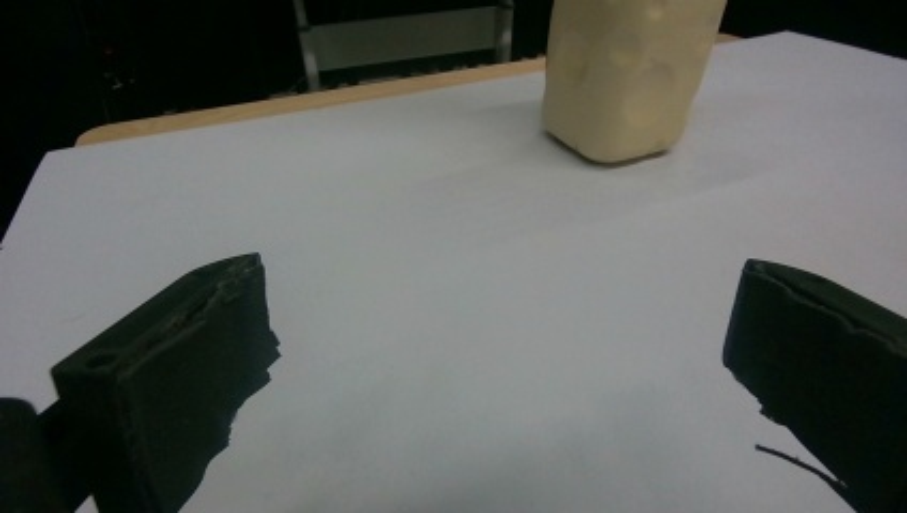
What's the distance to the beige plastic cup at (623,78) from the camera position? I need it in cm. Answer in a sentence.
By my estimate, the beige plastic cup at (623,78) is 27.4 centimetres from the camera.
